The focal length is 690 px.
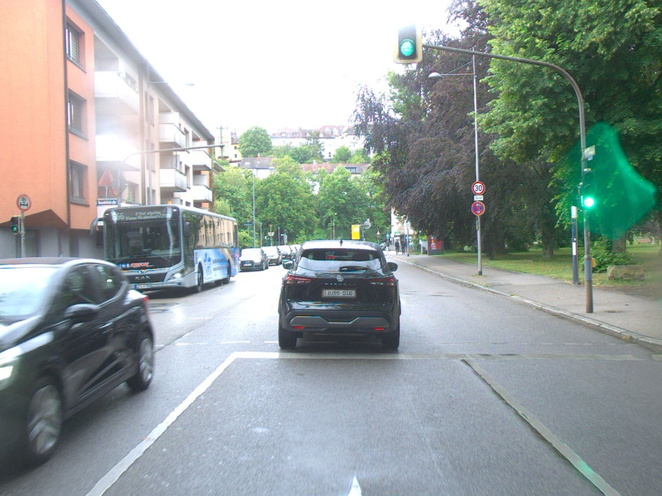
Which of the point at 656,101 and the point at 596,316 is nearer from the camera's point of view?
the point at 596,316

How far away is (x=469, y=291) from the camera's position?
2269 cm

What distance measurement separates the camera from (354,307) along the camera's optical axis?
372 inches

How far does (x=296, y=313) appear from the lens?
945 centimetres

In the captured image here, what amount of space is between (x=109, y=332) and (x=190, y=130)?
5256 centimetres

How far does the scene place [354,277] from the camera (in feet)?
30.9

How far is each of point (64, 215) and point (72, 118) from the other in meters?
4.49

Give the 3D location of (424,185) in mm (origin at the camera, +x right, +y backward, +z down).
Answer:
(6401, -46403, -4078)

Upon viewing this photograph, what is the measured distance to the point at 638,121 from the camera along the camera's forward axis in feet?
76.0

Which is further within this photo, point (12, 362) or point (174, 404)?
point (174, 404)

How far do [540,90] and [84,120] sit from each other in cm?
1927

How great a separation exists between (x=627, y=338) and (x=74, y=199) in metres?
23.6

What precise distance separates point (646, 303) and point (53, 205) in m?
20.6

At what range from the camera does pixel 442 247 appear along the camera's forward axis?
66.3m

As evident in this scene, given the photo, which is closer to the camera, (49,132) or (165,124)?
(49,132)

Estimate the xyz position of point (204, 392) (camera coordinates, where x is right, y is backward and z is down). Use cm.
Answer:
(-134, -736, 146)

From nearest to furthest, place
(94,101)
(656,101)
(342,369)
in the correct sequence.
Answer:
(342,369)
(656,101)
(94,101)

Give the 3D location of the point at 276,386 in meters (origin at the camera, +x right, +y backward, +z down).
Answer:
(-0.61, -7.78, 1.49)

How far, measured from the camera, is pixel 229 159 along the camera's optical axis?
2786 centimetres

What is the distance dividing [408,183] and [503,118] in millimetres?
29234

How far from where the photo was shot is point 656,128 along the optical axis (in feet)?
78.0

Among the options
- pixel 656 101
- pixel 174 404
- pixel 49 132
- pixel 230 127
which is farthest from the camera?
pixel 230 127

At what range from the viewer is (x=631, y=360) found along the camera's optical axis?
30.5 ft
